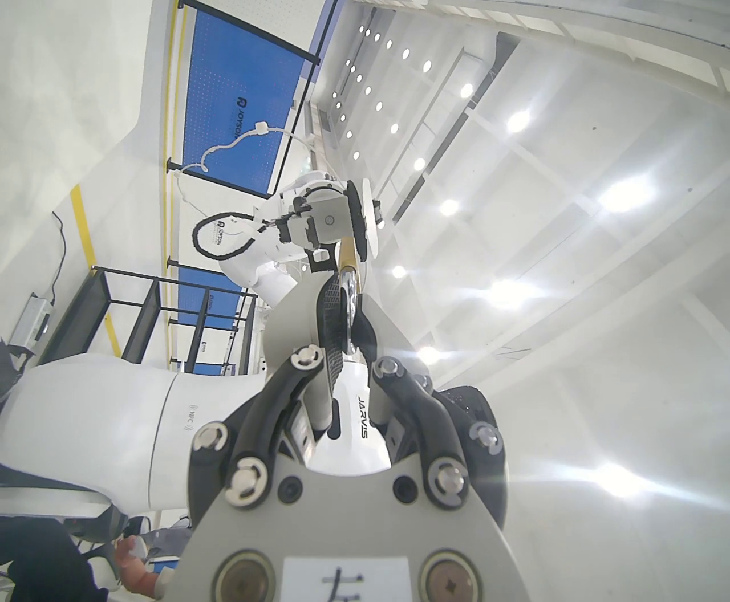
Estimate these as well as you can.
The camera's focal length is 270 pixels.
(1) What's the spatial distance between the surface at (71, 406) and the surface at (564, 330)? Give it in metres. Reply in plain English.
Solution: Straight-line distance, the surface at (71, 406) to the surface at (564, 330): 7.64 meters.
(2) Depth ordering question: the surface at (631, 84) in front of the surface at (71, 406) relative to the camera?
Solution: No
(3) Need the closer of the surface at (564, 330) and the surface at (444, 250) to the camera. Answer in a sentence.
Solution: The nearer to the camera, of the surface at (564, 330) and the surface at (444, 250), is the surface at (564, 330).
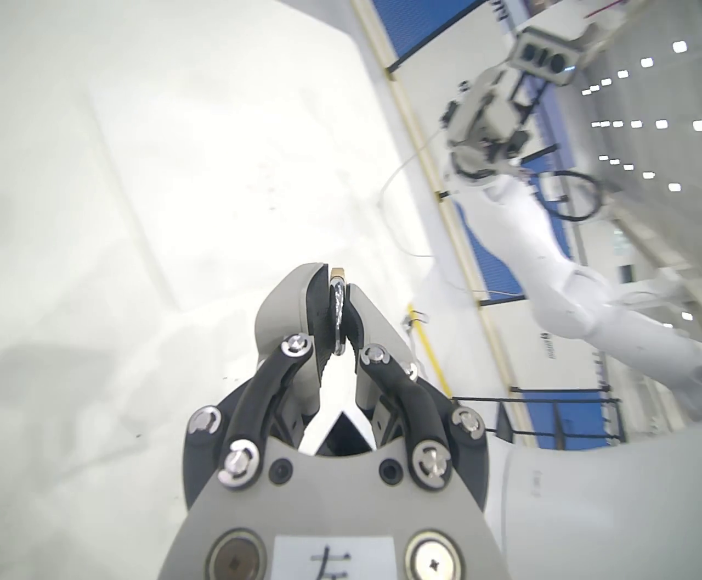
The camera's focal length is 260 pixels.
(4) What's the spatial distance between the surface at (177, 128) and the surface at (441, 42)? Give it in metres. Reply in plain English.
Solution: Straight-line distance, the surface at (177, 128) to the surface at (441, 42): 3.21 meters.
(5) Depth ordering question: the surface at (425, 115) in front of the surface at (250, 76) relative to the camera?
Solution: No
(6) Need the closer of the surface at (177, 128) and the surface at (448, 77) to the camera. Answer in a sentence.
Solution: The nearer to the camera, of the surface at (177, 128) and the surface at (448, 77), is the surface at (177, 128).
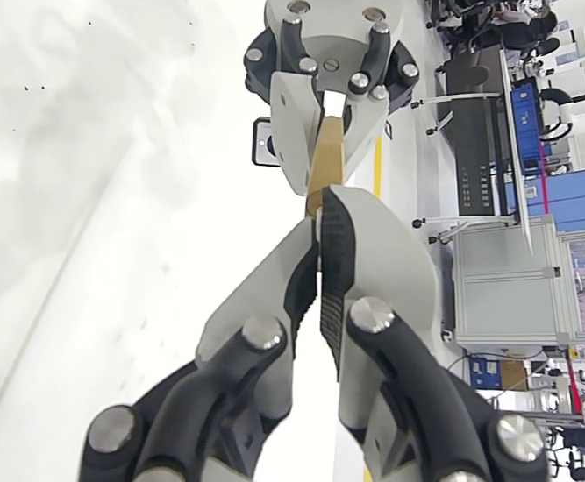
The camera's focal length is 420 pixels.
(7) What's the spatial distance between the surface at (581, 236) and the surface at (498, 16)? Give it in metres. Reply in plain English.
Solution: Straight-line distance, the surface at (581, 236) to the surface at (498, 16): 2.74 meters.
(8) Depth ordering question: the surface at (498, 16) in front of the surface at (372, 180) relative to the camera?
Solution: No
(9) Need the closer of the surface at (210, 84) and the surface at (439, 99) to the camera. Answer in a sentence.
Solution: The nearer to the camera, of the surface at (210, 84) and the surface at (439, 99), is the surface at (210, 84).
